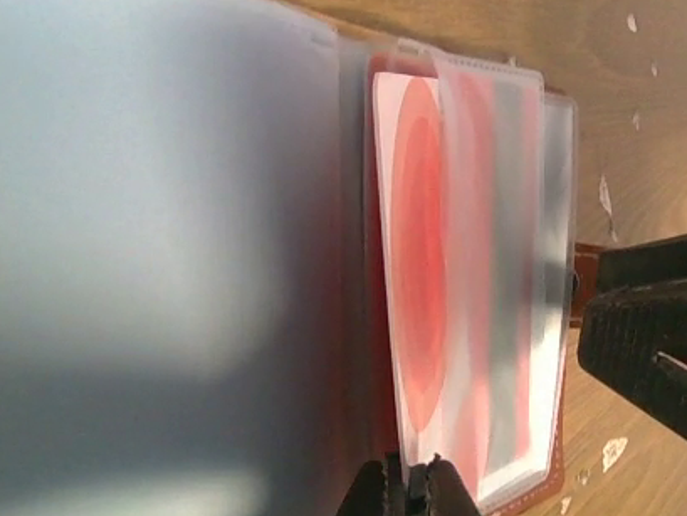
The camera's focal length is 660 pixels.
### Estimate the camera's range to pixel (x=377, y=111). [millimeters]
Approx. 101 mm

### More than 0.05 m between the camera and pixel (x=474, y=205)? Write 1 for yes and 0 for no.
1

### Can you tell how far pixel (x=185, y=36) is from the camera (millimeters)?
Approx. 89 mm

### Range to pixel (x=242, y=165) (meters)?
Approx. 0.094 m

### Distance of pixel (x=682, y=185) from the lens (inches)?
Approx. 9.5 in

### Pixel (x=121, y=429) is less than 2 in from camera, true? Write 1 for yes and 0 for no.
0

